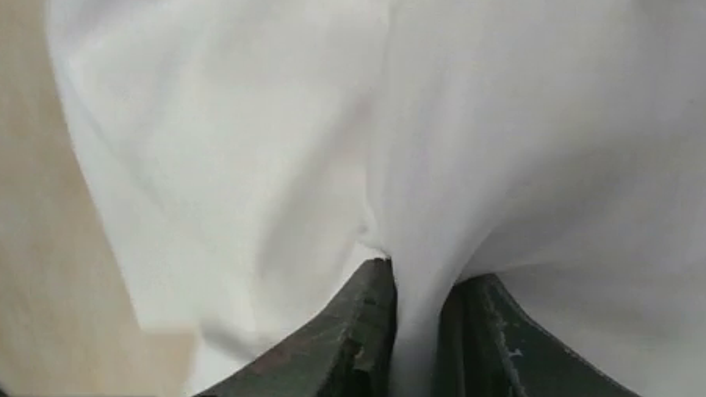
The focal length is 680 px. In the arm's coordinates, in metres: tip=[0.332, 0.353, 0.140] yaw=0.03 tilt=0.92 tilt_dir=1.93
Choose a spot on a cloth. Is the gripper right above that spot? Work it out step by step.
Cloth: at (648, 55)
Going straight down, the gripper lands at: (425, 271)
Error right in the image ~ 0.039 m
Error up in the image ~ 0.058 m
Image right, in the arm's axes = (cos(yaw), sin(yaw)) = (cos(0.03), sin(0.03)) = (1.000, 0.030)
Image up, in the arm's axes = (-sin(yaw), cos(yaw)) = (-0.030, 1.000)
Move = error right * image right + error up * image up = 0.039 * (1.000, 0.030) + 0.058 * (-0.030, 1.000) = (0.037, 0.059) m
Goal = tip + move = (0.332, 0.353) + (0.037, 0.059) = (0.369, 0.412) m
Distance to move = sqrt(0.037**2 + 0.059**2) = 0.070 m
Lined up (within 0.02 m)? 0.070 >= 0.02, so no
